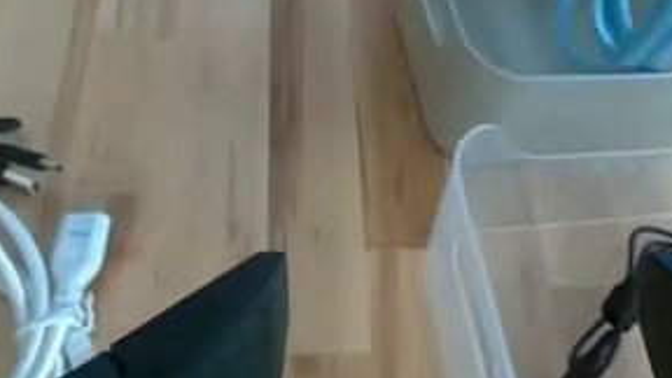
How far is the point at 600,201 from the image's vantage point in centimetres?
38.3

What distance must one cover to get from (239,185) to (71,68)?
0.334 feet

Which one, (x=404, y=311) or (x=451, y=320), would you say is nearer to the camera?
(x=451, y=320)

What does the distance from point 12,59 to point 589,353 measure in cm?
29.9

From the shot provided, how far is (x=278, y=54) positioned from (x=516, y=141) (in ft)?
0.468

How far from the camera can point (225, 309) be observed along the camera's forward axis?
87mm

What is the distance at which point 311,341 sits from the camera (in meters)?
0.326

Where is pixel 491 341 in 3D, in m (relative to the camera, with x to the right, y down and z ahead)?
(0.056, 0.054, 0.268)

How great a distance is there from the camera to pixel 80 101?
36.7cm

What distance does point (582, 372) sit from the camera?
1.039ft

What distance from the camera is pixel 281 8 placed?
418 mm

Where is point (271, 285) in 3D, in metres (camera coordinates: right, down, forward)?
(-0.008, 0.012, 0.095)

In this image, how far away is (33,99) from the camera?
364 mm

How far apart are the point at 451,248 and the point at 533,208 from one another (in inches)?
3.61

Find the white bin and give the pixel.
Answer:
(579, 57)

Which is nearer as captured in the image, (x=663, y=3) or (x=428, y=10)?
(x=663, y=3)

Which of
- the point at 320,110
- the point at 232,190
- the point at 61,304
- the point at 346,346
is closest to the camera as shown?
the point at 61,304

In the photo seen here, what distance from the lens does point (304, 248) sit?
34.8cm
